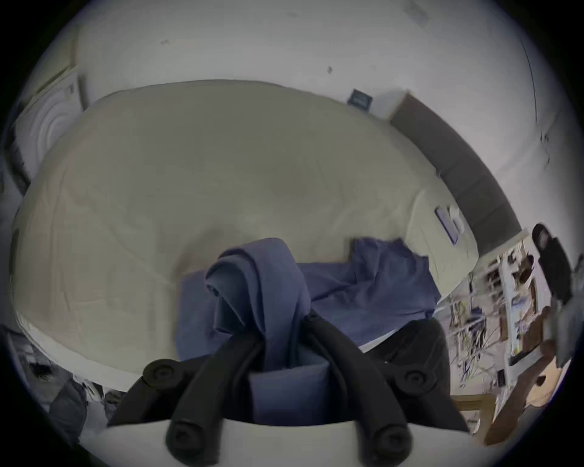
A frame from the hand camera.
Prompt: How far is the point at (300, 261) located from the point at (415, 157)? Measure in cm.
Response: Around 89.2 cm, point to point.

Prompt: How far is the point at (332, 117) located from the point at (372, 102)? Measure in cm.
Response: Around 66.8 cm, point to point.

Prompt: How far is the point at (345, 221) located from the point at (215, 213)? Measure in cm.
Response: Around 24.2 cm, point to point.

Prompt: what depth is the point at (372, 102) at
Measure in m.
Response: Somewhere near 0.924 m.

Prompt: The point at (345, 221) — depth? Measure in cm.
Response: Maybe 33.5 cm.

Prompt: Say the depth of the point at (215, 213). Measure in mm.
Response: It's roughly 259 mm from the lens.

